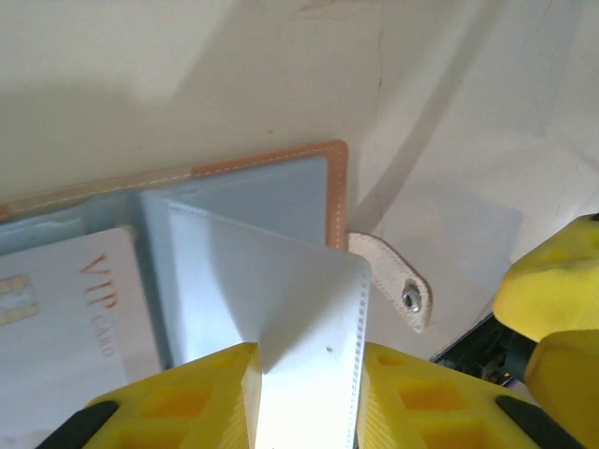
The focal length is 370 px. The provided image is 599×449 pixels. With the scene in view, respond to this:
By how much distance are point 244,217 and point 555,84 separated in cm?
23.0

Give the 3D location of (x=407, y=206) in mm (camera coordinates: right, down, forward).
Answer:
(52, -9, 178)

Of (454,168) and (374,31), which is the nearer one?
(374,31)

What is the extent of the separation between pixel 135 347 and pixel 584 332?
108mm

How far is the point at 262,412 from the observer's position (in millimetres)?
98

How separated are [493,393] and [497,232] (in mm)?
221

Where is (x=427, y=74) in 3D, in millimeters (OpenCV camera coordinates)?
(53, -63, 153)

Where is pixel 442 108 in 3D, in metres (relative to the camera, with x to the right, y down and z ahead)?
(0.065, -0.053, 0.168)

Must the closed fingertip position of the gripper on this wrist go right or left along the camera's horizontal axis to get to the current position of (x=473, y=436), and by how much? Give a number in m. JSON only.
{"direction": "right", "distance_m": 0.027}

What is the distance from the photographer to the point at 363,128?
141 millimetres

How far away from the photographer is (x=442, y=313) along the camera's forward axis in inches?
9.88

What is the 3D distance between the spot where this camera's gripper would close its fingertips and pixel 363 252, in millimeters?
72

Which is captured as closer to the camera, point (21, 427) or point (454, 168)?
point (21, 427)

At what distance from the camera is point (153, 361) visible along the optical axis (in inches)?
4.31

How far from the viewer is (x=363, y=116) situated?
13.9 centimetres

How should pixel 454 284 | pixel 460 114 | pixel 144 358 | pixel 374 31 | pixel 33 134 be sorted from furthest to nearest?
1. pixel 454 284
2. pixel 460 114
3. pixel 374 31
4. pixel 144 358
5. pixel 33 134

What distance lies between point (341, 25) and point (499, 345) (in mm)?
314

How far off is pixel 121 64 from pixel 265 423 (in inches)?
3.86

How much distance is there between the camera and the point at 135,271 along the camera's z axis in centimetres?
9.7

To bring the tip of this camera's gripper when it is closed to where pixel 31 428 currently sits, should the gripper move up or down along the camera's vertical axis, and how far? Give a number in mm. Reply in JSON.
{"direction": "down", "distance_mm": 18}

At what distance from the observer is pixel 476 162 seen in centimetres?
20.5

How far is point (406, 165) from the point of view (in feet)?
0.55

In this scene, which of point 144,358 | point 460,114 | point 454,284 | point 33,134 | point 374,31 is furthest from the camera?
point 454,284

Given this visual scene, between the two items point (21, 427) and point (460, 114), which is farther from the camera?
point (460, 114)

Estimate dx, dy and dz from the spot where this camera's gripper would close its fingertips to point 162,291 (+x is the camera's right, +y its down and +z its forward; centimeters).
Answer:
(-4.2, -1.5, 1.4)

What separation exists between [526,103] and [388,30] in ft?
0.43

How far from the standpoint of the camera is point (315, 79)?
0.12m
